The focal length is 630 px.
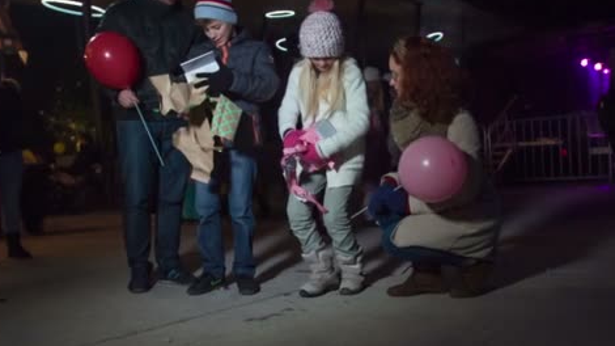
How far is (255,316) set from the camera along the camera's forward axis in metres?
2.77

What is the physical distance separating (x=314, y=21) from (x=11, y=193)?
322 centimetres

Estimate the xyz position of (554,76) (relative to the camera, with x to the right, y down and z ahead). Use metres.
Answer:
(5.37, -2.09, 13.61)

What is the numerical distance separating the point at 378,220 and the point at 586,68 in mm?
11561

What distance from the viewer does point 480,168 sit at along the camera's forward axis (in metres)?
2.91

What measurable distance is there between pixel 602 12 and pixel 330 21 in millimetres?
12105

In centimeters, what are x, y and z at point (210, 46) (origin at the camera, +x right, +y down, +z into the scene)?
(-51, -66, 327)

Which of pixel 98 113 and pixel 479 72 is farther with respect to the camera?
pixel 479 72

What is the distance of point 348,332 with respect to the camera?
2.44 m

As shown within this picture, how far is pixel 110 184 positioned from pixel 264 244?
5606mm

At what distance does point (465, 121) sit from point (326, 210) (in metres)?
0.79

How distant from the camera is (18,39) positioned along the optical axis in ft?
30.9

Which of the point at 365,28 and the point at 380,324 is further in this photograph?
the point at 365,28

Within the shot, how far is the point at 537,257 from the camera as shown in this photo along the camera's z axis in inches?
156

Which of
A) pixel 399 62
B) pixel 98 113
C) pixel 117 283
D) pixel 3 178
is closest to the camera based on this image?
pixel 399 62

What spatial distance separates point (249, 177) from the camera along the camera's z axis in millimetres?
3313

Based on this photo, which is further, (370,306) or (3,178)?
(3,178)

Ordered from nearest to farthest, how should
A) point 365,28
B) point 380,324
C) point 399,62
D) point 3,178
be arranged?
1. point 380,324
2. point 399,62
3. point 3,178
4. point 365,28

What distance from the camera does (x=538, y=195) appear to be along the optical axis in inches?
353

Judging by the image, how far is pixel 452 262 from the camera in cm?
298

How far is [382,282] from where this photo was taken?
11.2 ft

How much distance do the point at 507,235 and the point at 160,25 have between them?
128 inches

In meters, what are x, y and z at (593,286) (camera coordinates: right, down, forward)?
(1.41, 0.56, 3.06)
